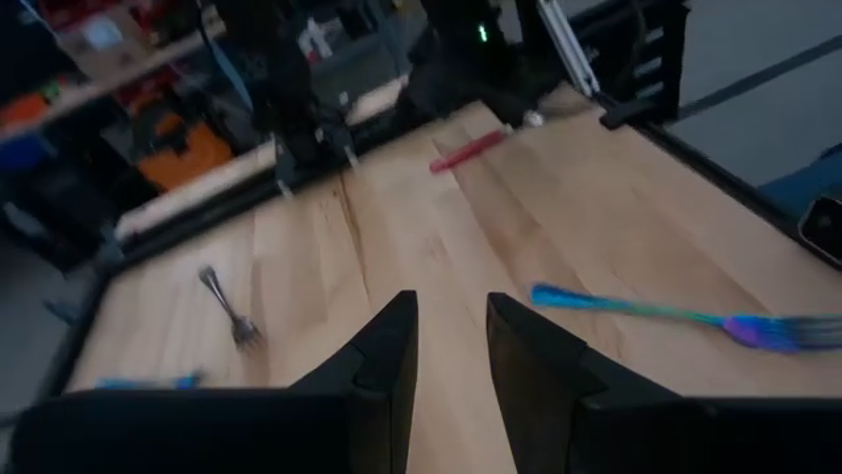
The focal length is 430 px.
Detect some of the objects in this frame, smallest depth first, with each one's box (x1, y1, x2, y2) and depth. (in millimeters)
1. iridescent fork: [530, 283, 842, 353]; 272 mm
2. silver fork: [199, 266, 260, 350]; 454 mm
3. red handled utensil: [429, 126, 512, 174]; 539 mm

